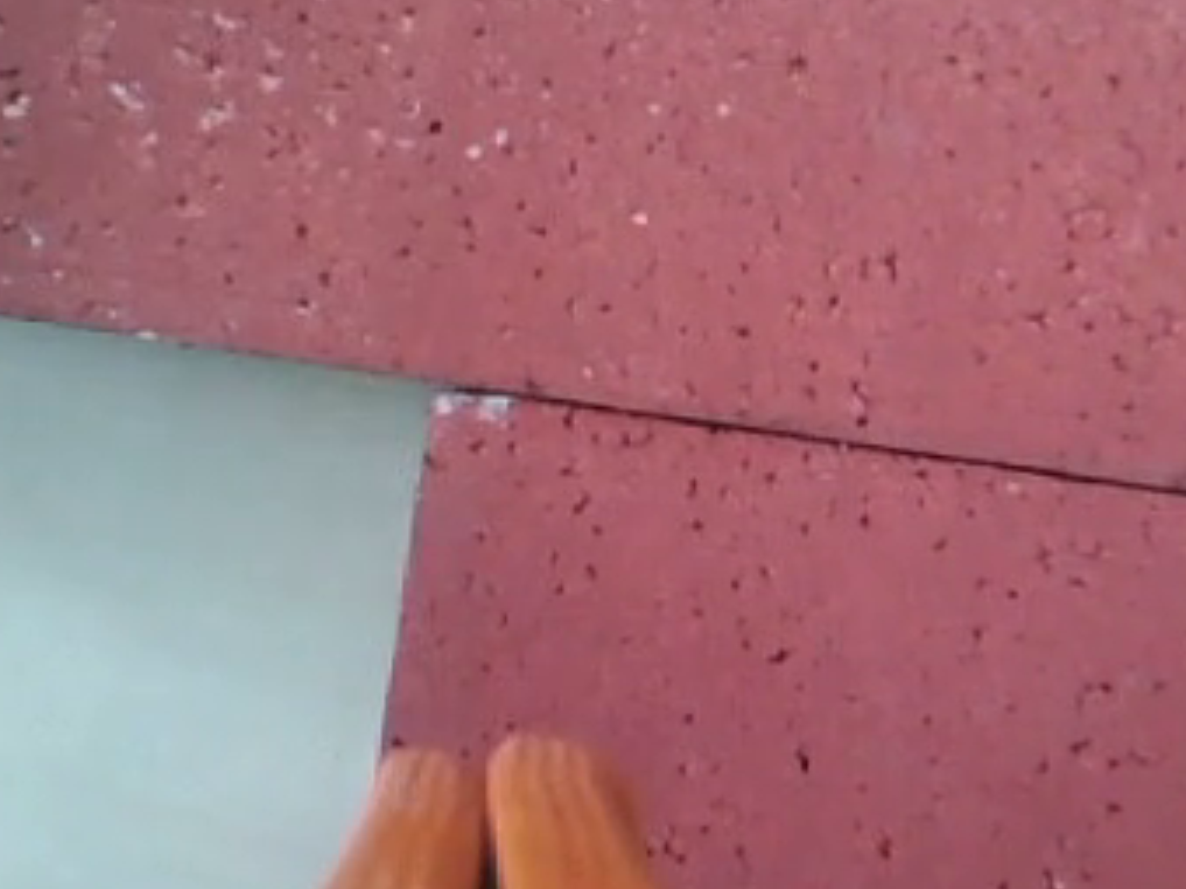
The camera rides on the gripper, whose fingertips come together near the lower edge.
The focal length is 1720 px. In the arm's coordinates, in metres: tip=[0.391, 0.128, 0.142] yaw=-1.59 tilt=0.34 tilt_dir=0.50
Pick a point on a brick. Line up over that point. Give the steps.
Brick: pixel (1156, 841)
Where the gripper would land: (624, 606)
Gap right in the image ≈ 0.068 m
Gap up in the image ≈ -0.027 m
Image right, in the arm's axes = (cos(yaw), sin(yaw)) = (cos(-1.59), sin(-1.59)) = (-0.019, -1.000)
Image up, in the arm's axes = (-sin(yaw), cos(yaw)) = (1.000, -0.019)
Move = gap right × image right + gap up × image up = 0.068 × (-0.019, -1.000) + (-0.027) × (1.000, -0.019) = (-0.028, -0.067) m
New position = tip + move = (0.391, 0.128) + (-0.028, -0.067) = (0.363, 0.061) m
Length of the move = √((-0.028)² + (-0.067)²) = 0.073 m
Already lined up (within 0.02 m)? 0.073 ≥ 0.02, so no
